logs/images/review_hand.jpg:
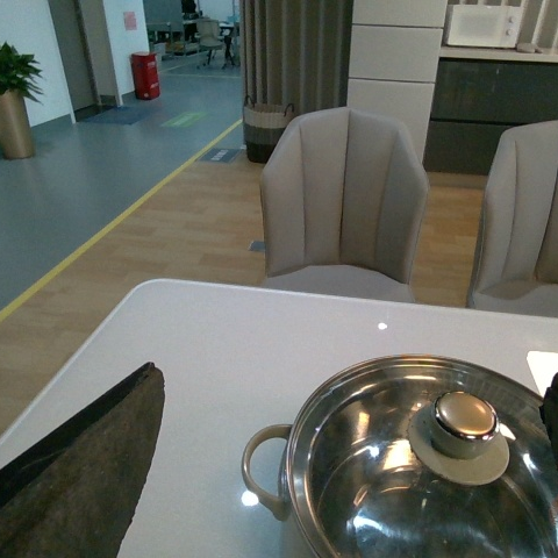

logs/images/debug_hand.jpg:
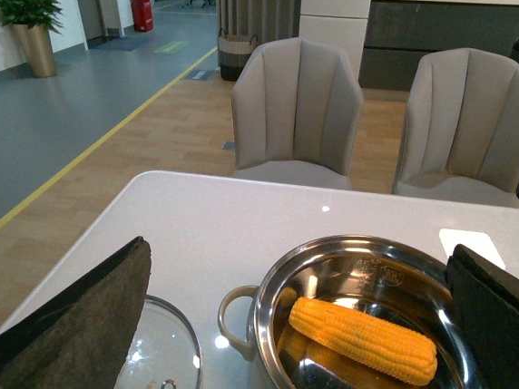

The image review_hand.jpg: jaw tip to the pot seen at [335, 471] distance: 33.7 cm.
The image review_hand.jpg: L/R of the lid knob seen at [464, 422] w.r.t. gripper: Right.
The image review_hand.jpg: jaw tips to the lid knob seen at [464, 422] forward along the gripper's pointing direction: 14.9 cm.
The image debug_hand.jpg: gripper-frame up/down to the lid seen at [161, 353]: Down by 35.3 cm.
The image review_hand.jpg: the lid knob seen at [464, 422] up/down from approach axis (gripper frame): Down by 16.8 cm.
